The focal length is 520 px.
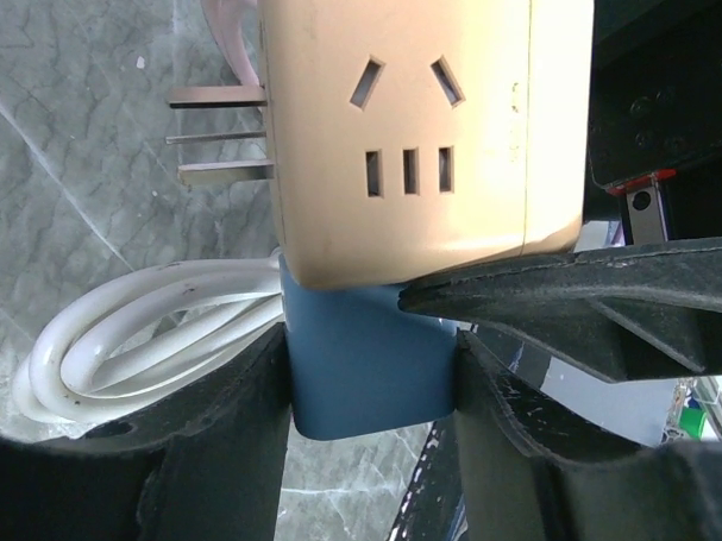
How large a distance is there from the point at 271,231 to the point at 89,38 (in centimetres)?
10.0

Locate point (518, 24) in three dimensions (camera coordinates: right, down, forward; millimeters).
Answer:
(26, -40, 82)

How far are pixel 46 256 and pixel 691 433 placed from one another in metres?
0.901

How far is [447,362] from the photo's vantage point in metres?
0.123

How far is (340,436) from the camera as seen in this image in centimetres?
12.2

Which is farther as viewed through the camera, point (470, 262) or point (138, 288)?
point (138, 288)

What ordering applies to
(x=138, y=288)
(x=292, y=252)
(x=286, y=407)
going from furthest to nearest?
(x=138, y=288)
(x=286, y=407)
(x=292, y=252)

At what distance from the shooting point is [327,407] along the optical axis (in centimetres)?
12.0

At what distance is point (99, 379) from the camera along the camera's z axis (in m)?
0.182

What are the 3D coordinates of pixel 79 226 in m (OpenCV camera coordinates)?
(-0.100, -0.016, 0.189)

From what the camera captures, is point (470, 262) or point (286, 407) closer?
point (470, 262)

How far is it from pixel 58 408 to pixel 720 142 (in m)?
0.219

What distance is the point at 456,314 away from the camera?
0.346ft

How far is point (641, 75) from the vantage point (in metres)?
0.146

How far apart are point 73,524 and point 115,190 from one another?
0.542 ft

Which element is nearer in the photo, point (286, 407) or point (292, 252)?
point (292, 252)

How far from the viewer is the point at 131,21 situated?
19.5cm

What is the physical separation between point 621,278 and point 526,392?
27 millimetres

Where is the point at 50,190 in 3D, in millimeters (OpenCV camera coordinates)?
(-106, -27, 183)

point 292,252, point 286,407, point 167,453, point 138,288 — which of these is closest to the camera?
point 167,453

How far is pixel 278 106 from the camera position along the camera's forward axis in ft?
0.270

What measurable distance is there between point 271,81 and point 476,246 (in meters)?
0.044

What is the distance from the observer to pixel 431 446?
33.5 centimetres
